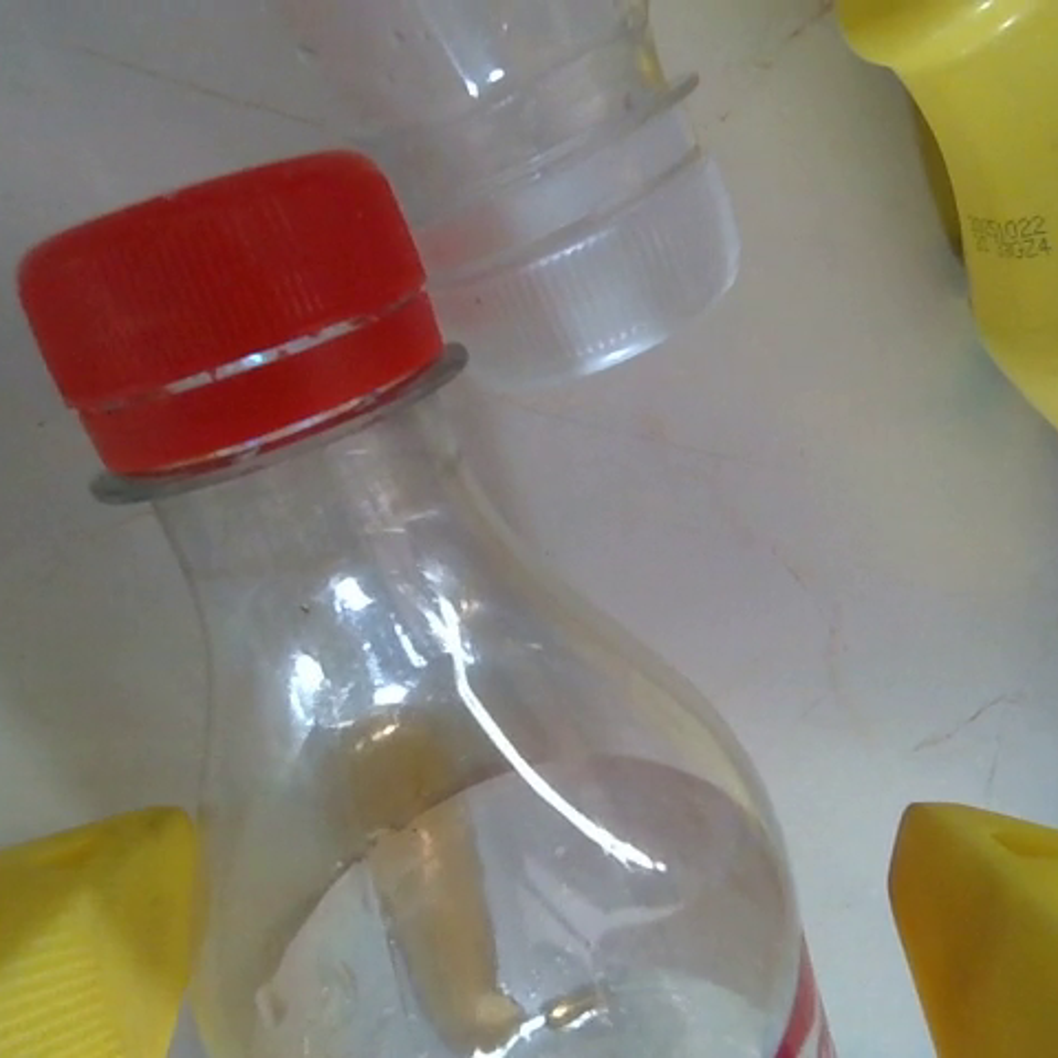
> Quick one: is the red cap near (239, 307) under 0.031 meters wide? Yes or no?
Yes
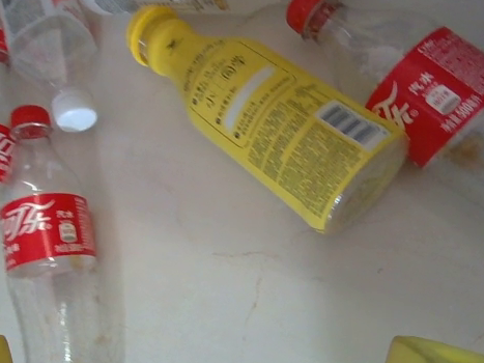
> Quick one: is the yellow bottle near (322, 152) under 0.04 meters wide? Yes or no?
No
